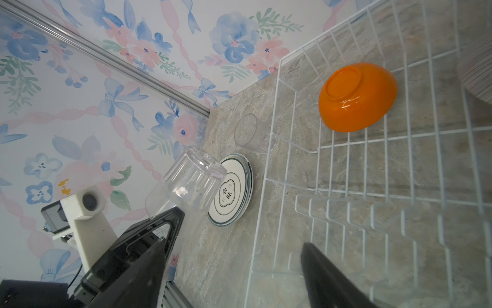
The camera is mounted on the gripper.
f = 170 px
Query: which way do i move the gripper sideways to line up with the orange bowl located at (357, 95)?
a) right
b) left
Result: a
Query: How should the gripper move sideways to get away from the dish rack located at (383, 193): to the left or to the right?
a) right
b) left
Result: b
Query: If the orange bowl located at (357, 95) were slid to the dish rack located at (383, 193), which way would it move in the image, down or up?
a) down
b) up
Result: a
Query: Would moving the gripper ahead by 8 cm leave its fingertips short of the dish rack located at (383, 193)?
a) No
b) Yes
Result: b
